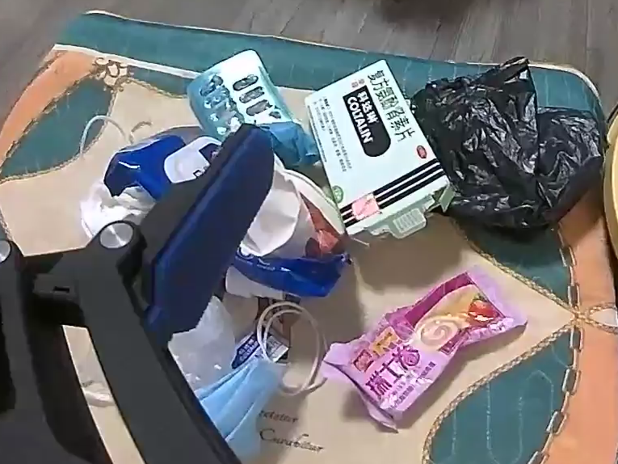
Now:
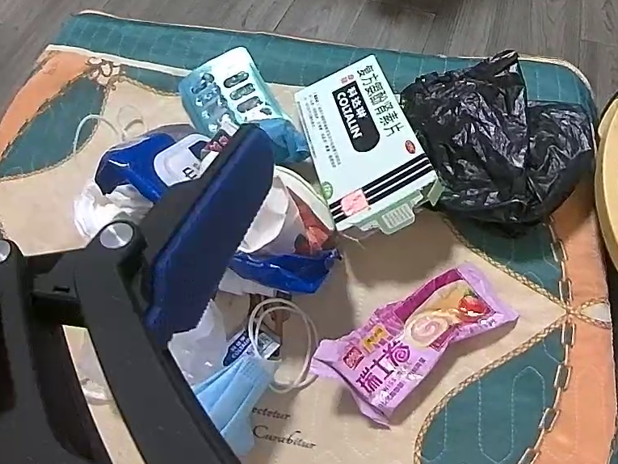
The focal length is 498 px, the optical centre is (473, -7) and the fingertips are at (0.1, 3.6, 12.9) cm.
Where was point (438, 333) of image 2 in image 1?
[448, 337]
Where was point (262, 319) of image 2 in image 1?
[270, 322]
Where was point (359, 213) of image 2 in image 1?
[370, 218]
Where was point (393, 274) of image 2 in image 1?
[403, 278]
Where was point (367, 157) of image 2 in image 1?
[378, 161]
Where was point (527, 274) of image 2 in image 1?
[536, 279]
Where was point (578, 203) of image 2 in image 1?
[587, 208]
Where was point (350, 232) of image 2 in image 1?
[361, 236]
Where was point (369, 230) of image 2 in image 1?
[380, 235]
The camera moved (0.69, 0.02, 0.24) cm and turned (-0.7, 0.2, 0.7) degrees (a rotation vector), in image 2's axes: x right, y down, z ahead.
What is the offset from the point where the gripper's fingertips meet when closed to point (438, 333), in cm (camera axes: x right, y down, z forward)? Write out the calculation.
In image 1: (448, 337)
Lens distortion: too large to triangulate
Depth ≈ 23.2 cm
Right of the camera ≈ -1.9 cm
Down from the camera ≈ 19.1 cm
From the fingertips = (right, down, depth) − fingertips = (-1.9, 19.1, 23.2) − (0.1, 3.6, 12.9) = (-2.0, 15.5, 10.3) cm
Would closing now pinch that exact spot? no
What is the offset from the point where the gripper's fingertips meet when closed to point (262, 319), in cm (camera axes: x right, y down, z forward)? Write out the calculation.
In image 1: (270, 322)
Lens distortion: too large to triangulate
Depth ≈ 23.7 cm
Right of the camera ≈ -13.0 cm
Down from the camera ≈ 20.0 cm
From the fingertips = (right, down, depth) − fingertips = (-13.0, 20.0, 23.7) − (0.1, 3.6, 12.9) = (-13.1, 16.4, 10.8) cm
Would closing now pinch that exact spot? no
